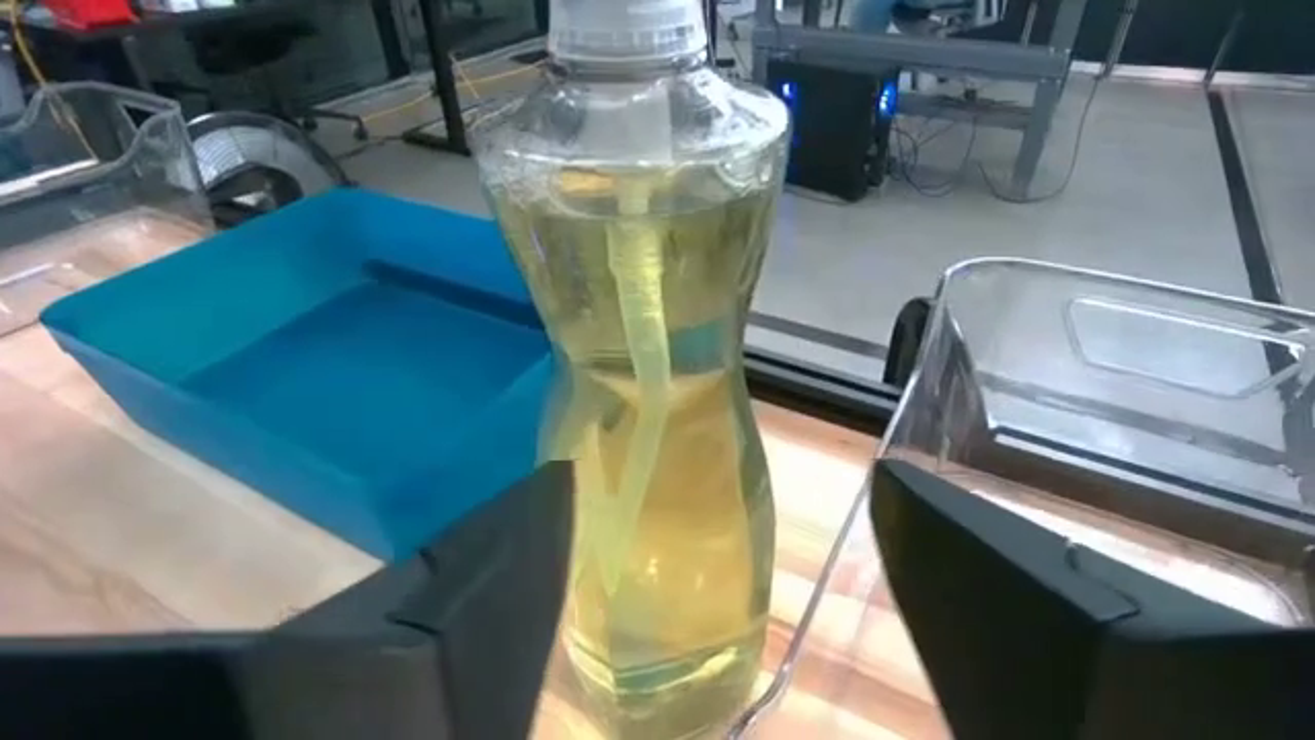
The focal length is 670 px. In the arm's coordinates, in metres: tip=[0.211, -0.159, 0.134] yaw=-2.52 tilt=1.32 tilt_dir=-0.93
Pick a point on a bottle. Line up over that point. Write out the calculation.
Bottle: pixel (668, 453)
Where the gripper would land: below the picture
Offset right in the picture ≈ -0.013 m
Offset up in the picture ≈ 0.029 m
Picture right, in the arm's axes = (cos(yaw), sin(yaw)) = (cos(-2.52), sin(-2.52)) = (-0.813, -0.582)
Picture up, in the arm's axes = (-sin(yaw), cos(yaw)) = (0.582, -0.813)
Move = offset right · picture right + offset up · picture up = -0.013 · (-0.813, -0.582) + 0.029 · (0.582, -0.813) = (0.027, -0.016) m
Goal = tip + move = (0.211, -0.159) + (0.027, -0.016) = (0.238, -0.175) m
Length of the move = √(0.027² + (-0.016)²) = 0.031 m
Already lined up (within 0.02 m)? 0.031 ≥ 0.02, so no
